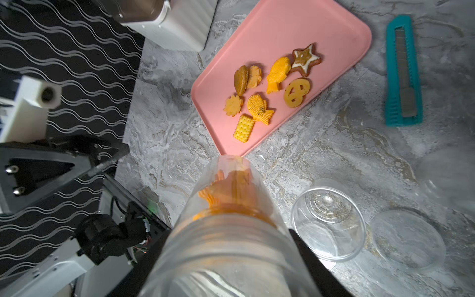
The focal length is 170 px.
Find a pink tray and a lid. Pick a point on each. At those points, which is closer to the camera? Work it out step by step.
Pink tray: at (282, 25), depth ≈ 31.7 cm
Lid: at (408, 241), depth ≈ 20.9 cm
Comparison: 20.9 < 31.7
Answer: lid
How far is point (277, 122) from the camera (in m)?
0.31
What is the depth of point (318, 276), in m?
0.07
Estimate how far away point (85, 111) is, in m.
0.55
